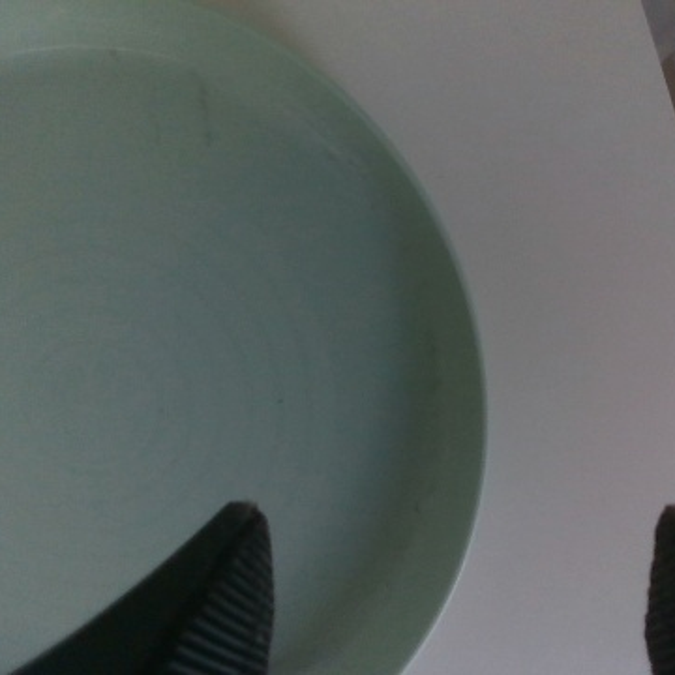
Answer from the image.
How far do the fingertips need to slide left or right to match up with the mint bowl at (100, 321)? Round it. Left 3 in.
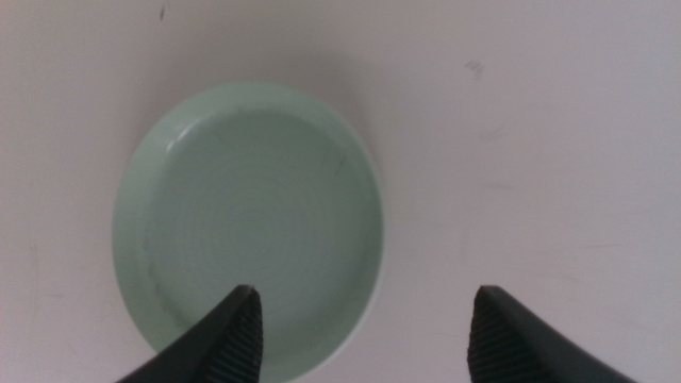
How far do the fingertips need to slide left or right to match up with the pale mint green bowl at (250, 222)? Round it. Left 3 in.
